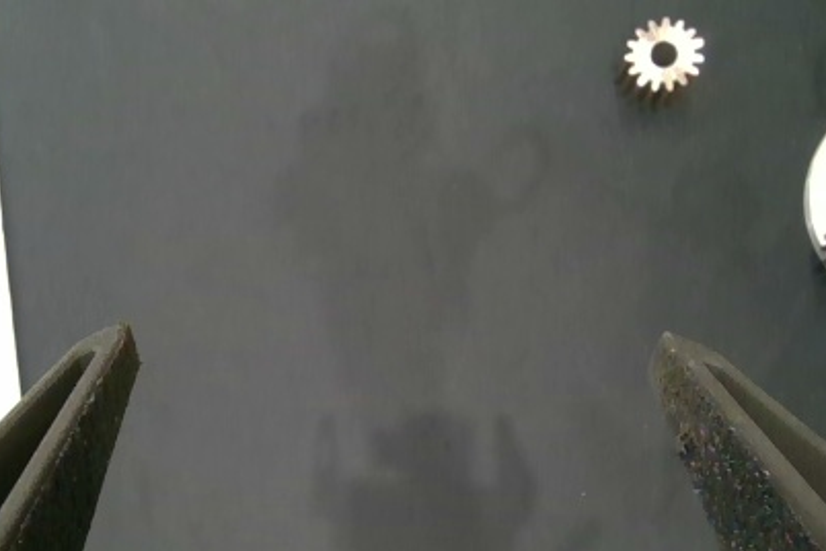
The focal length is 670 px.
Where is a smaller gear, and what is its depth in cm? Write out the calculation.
Position in the image: (664, 58)
Edges: (627, 53), (701, 61)
Size in the image = √((701 − 627)² + (61 − 53)²) = 74 px
True size ≈ 4.0 cm
Distance = focal length × true size / size in the image = 670 × 4.0 / 74 = 36.2 cm
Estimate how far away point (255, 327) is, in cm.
43.2
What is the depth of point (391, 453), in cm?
41.9
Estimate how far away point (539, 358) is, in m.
0.409
